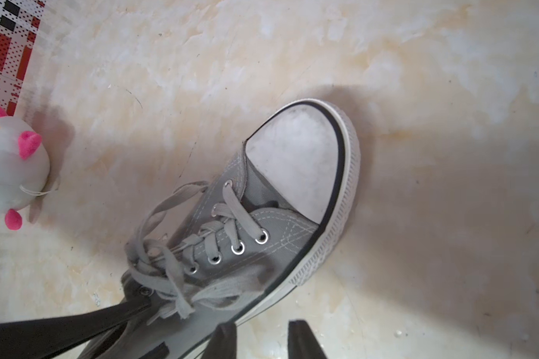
Scanning the photo from top to bottom, do you reach the pink-striped plush toy near (2, 158) before the grey sneaker near (257, 235)? Format: JSON
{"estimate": "yes"}
Pulled directly away from the camera, would the grey sneaker near (257, 235) lead the way ahead of the pink-striped plush toy near (2, 158)? Format: JSON
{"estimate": "no"}
When shrinking the frame from the right edge only, which survives the crop longest, the grey sneaker near (257, 235) or the pink-striped plush toy near (2, 158)? Format: JSON
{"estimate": "the pink-striped plush toy"}
Would the camera flash's light be weaker by the time it reached the grey sneaker near (257, 235) than at the pink-striped plush toy near (2, 158)? Format: JSON
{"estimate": "no"}
To move the pink-striped plush toy near (2, 158) onto the spot of the grey sneaker near (257, 235) by the shortest path, which way does it go in the image, left or right? Format: JSON
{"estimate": "right"}
